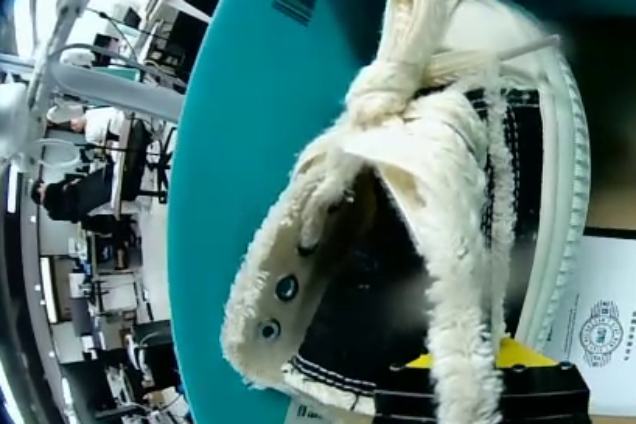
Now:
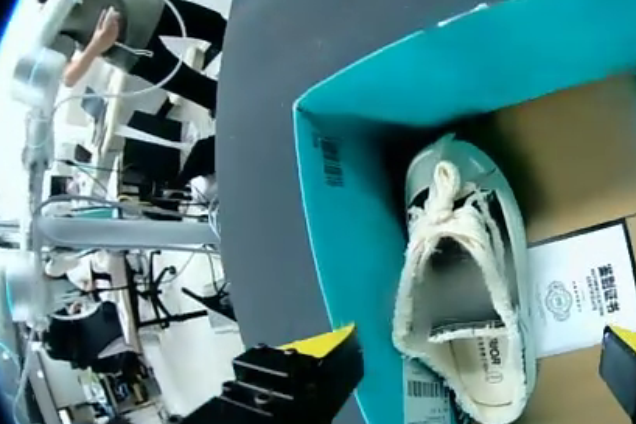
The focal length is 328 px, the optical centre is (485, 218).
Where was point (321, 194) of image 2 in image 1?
[255, 16]
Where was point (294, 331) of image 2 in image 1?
hidden
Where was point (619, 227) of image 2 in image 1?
out of view
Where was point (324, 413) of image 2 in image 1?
on the gripper
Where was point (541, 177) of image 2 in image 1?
out of view
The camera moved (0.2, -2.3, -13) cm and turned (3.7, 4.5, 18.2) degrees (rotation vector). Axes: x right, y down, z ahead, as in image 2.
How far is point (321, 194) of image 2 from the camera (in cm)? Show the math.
Match in image 1: (255, 16)
Lens distortion: too large to triangulate
Depth ≈ 20.7 cm
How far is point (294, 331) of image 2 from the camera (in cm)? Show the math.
Match in image 1: hidden, so can't triangulate
Depth ≈ 37.8 cm
